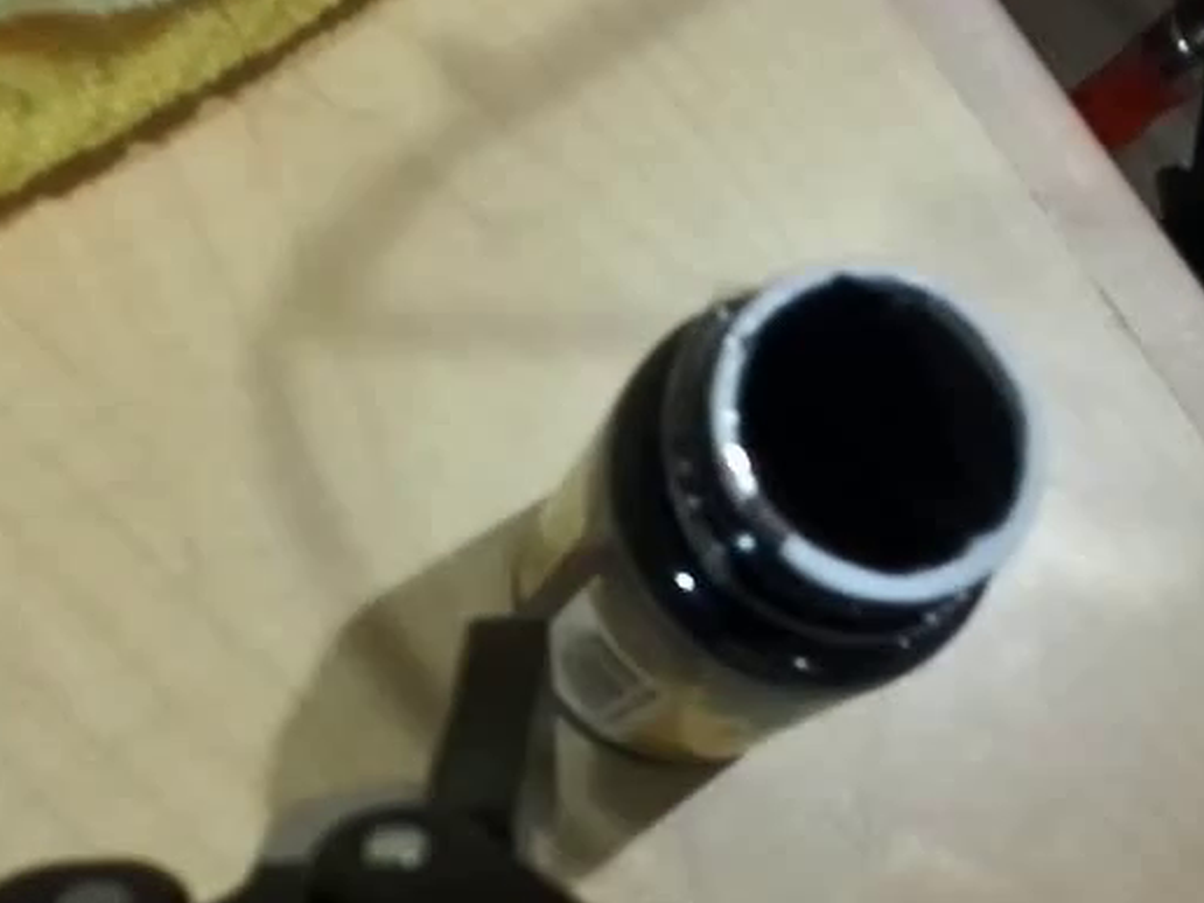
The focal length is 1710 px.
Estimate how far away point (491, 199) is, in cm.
26.1
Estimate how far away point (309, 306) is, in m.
0.249
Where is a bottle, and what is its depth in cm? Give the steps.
Location: (780, 521)
Edge pixels: (683, 325), (860, 690)
Apparent span = √((860 - 683)² + (690 - 325)²) = 406 px
Real span ≈ 4.4 cm
Depth = focal length × real span / apparent span = 1710 × 4.4 / 406 = 18.5 cm
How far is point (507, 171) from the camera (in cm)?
26.3
